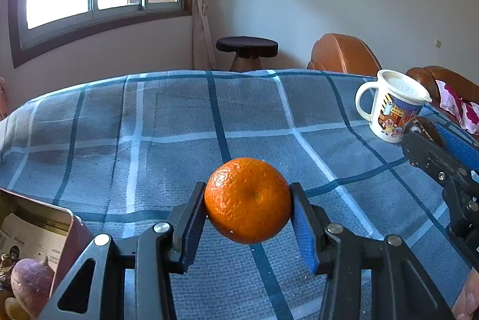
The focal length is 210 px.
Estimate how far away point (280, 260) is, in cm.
14.0
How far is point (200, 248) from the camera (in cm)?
14.4
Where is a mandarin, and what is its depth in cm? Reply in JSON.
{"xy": [248, 200], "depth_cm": 9.4}
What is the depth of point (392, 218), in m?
0.166
